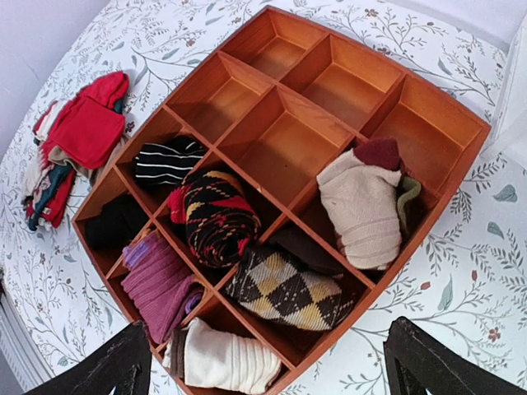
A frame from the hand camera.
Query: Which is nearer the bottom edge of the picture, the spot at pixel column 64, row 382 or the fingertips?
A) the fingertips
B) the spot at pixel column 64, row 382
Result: B
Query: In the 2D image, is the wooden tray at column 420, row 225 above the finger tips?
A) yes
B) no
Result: A
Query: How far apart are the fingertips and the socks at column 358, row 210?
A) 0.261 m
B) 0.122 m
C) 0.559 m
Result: B
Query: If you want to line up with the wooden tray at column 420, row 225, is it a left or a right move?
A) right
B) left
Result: A
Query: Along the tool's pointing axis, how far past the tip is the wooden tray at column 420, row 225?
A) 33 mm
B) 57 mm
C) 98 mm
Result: C
